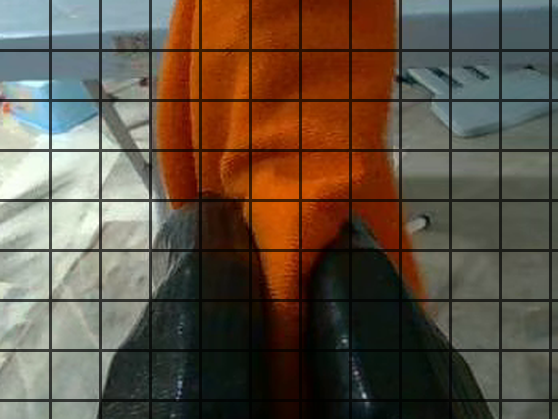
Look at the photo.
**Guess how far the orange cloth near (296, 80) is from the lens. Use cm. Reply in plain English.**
Approximately 9.1cm.

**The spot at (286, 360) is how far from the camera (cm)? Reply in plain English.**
The spot at (286, 360) sits about 6.6cm away.

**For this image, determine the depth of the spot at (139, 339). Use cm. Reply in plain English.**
I'd estimate 6.3cm.

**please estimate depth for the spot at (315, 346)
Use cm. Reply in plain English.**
It's about 6.5cm away.

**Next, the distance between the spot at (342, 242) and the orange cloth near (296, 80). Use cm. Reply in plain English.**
Looks like 2.8cm.

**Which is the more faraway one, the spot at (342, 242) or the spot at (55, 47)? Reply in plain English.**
The spot at (55, 47) is the farther one.

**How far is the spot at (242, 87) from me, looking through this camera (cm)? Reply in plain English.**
The depth is 9.3cm.

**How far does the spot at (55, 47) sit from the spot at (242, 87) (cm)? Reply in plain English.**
About 45.6cm, straight-line.

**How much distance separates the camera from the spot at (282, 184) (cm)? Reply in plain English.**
It's 8.0cm away.

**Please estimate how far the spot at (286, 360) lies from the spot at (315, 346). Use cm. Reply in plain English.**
That's roughly 0.3cm.

